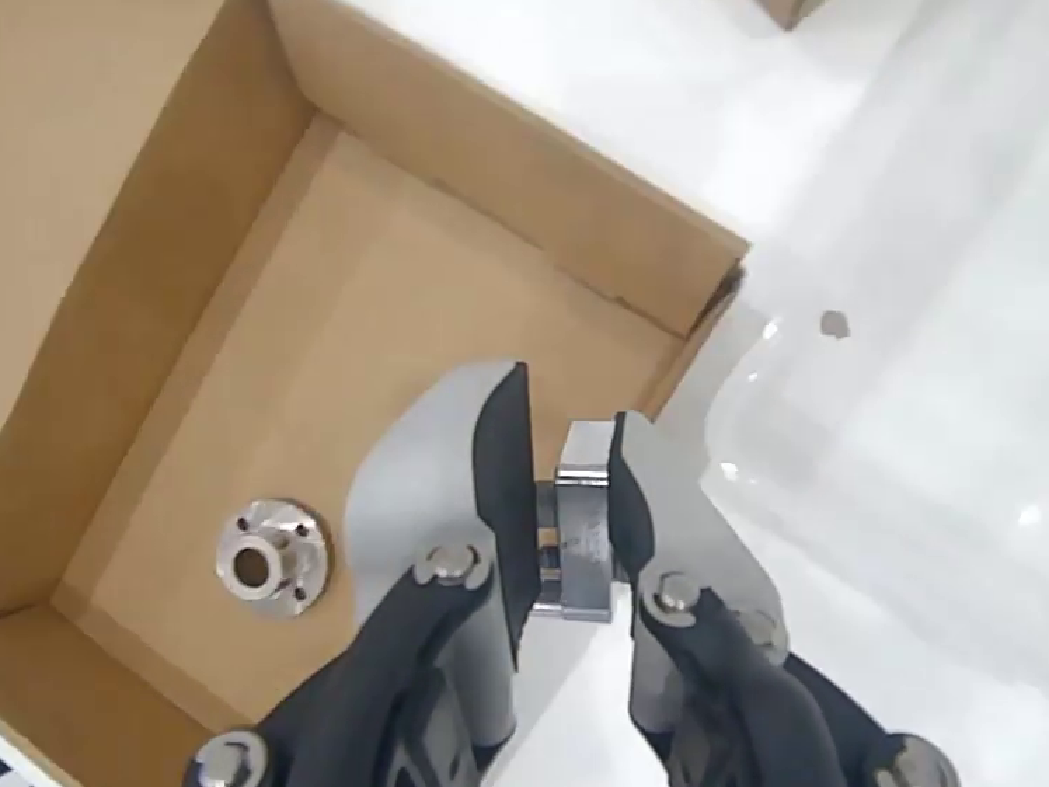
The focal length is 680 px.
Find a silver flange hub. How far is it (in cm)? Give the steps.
Position in the image: (272, 557)
Edges: (223, 529), (329, 579)
Apparent size = sqrt((329 - 223)^2 + (579 - 529)^2) = 117 px
Physical size ≈ 5.5 cm
Distance = focal length * physical size / apparent size = 680 * 5.5 / 117 = 32.0 cm
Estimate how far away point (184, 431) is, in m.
0.319
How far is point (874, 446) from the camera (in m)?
0.279
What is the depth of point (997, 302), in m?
0.270
